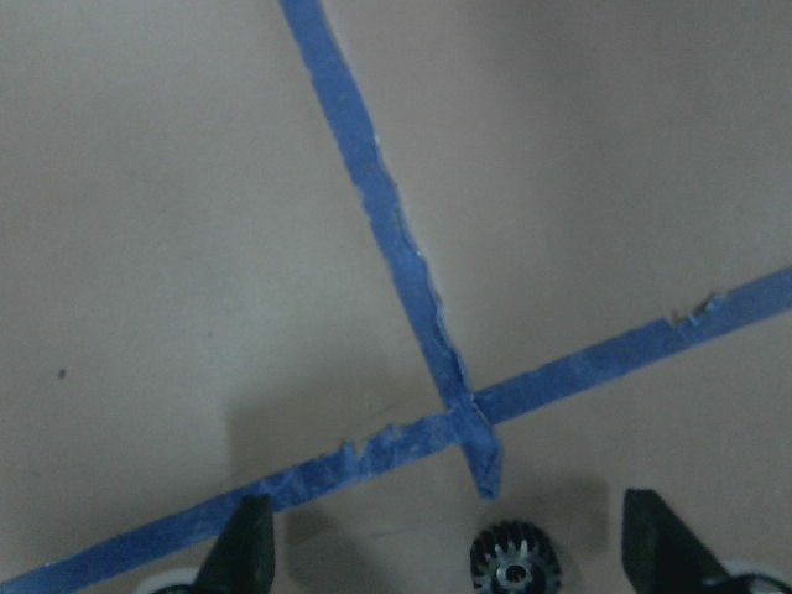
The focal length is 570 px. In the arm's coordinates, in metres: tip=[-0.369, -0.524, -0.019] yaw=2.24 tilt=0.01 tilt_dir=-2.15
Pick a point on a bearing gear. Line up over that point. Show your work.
Bearing gear: pixel (514, 563)
Going straight down, the gripper lands at: (443, 505)
Error right in the picture ≈ 0.017 m
Error up in the picture ≈ -0.008 m
Picture right, in the arm's axes = (cos(yaw), sin(yaw)) = (cos(2.24), sin(2.24)) = (-0.620, 0.784)
Picture up, in the arm's axes = (-sin(yaw), cos(yaw)) = (-0.784, -0.620)
Move = error right × picture right + error up × picture up = 0.017 × (-0.620, 0.784) + (-0.008) × (-0.784, -0.620) = (-0.004, 0.018) m
New position = tip + move = (-0.369, -0.524) + (-0.004, 0.018) = (-0.373, -0.506) m
Distance to move = √((-0.004)² + 0.018²) = 0.018 m
Lined up before moving (within 0.02 m)? 0.018 < 0.02, so yes
